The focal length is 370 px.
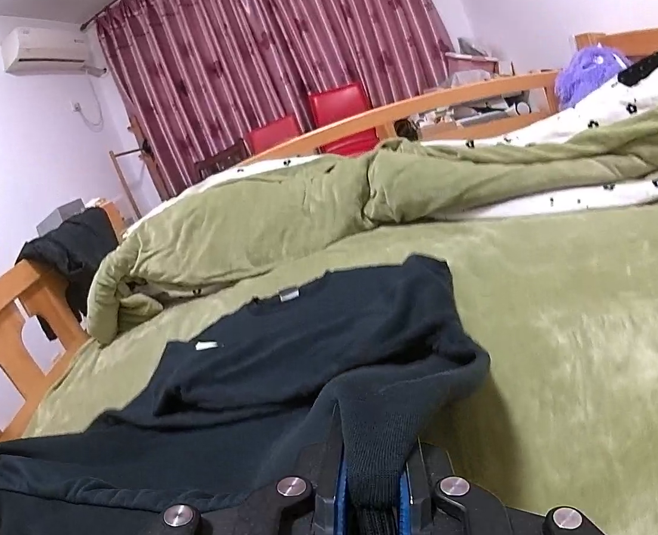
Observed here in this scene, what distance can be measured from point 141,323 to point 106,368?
0.224 m

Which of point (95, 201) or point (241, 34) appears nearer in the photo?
point (95, 201)

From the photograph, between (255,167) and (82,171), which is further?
(82,171)

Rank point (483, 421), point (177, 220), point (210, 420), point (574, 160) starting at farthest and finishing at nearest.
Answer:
point (177, 220) > point (574, 160) > point (210, 420) > point (483, 421)

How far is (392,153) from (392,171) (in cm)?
7.2

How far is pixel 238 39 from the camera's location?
2.224 m

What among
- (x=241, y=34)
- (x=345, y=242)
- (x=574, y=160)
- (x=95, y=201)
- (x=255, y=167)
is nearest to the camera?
(x=574, y=160)

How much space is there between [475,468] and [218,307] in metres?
0.693

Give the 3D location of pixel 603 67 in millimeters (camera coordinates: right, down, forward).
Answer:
(843, -704, 819)

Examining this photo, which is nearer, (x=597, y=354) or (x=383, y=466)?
(x=383, y=466)

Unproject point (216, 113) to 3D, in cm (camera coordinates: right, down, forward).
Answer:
(-83.7, -113.6, 244.6)

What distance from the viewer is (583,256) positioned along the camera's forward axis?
433 millimetres

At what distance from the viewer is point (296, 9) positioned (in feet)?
7.003

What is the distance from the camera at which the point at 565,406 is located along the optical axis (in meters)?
0.250

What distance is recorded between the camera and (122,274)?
952 mm

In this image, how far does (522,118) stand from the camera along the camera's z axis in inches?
45.93

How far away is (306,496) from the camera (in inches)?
2.85

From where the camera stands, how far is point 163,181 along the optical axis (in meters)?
2.694

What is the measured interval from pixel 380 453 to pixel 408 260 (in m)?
0.488

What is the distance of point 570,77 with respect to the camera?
3.091ft

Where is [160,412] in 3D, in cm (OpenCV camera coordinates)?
(-23.5, 18.6, 43.6)

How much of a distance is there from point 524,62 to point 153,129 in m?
2.574

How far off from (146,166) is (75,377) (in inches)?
89.10
